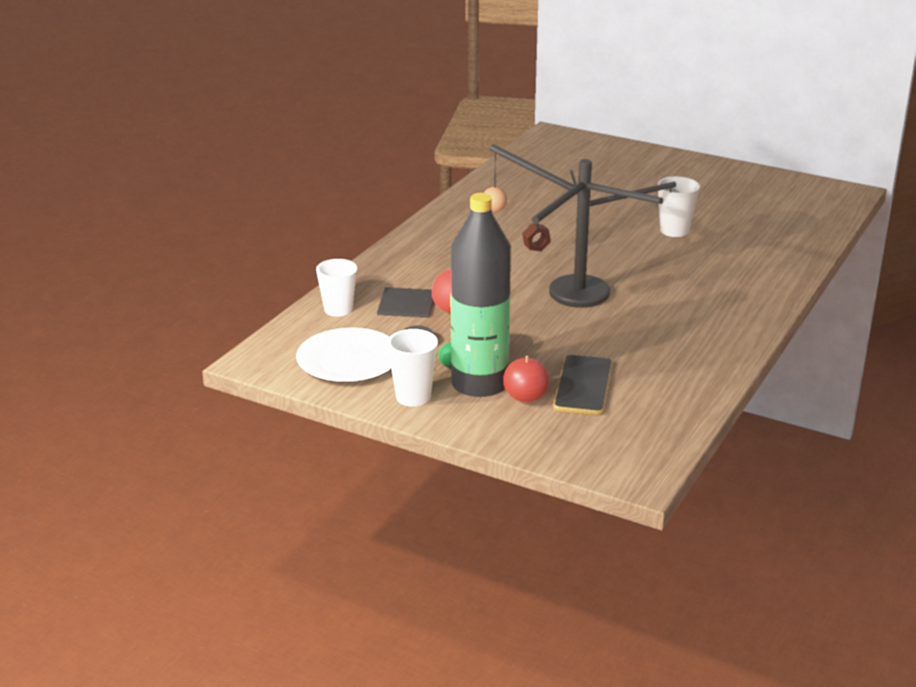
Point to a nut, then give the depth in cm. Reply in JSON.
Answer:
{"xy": [541, 241], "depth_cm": 221.6}

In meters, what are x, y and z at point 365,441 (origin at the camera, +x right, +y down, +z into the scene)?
(-0.203, 0.216, 3.080)

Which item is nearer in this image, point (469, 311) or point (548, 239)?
point (469, 311)

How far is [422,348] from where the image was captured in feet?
6.91

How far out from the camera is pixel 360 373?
85.22 inches

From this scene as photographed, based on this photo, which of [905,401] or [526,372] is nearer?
[526,372]

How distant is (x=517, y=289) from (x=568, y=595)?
0.62 meters

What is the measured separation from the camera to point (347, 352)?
2225mm

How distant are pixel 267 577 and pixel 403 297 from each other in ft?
2.19

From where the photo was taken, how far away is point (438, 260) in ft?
8.25

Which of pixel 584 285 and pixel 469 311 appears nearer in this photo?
pixel 469 311

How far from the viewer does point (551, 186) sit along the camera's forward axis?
2.79m

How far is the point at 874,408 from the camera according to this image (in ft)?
10.47

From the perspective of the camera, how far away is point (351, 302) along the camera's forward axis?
2339 millimetres

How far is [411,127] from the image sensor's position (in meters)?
4.69

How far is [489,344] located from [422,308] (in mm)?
296

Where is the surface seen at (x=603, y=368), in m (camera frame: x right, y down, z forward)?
(0.226, 0.039, 2.173)

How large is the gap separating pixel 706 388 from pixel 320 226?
2.08m
